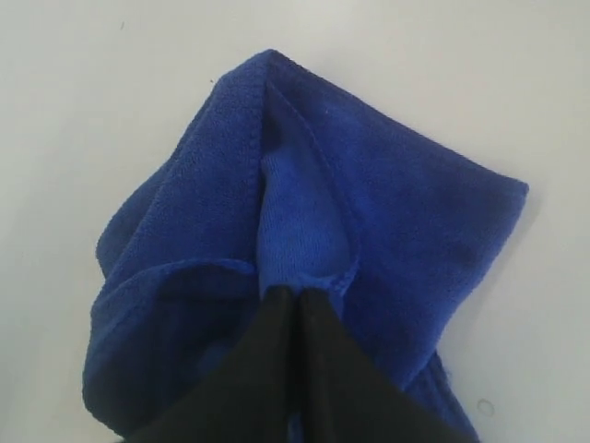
> Depth-wise, point (143, 97) or point (567, 17): which comes first?
point (567, 17)
> Depth-wise, point (142, 176) or the towel near (369, 203): which comes first?
the towel near (369, 203)
> Depth-wise, point (544, 79) or point (306, 73): which comes first?
point (544, 79)
> Please determine how far apart point (306, 73) and the towel near (369, 203) are. No need to be exact.
3 in
> In this picture, how far from the camera is point (458, 94)? No need to be exact.
8 in
> Along the viewing direction, how far away is point (395, 284)? No need to be exact.
7 in
> In the actual world, point (458, 94) is how far from point (143, 97)? No need to be exact.
8 in
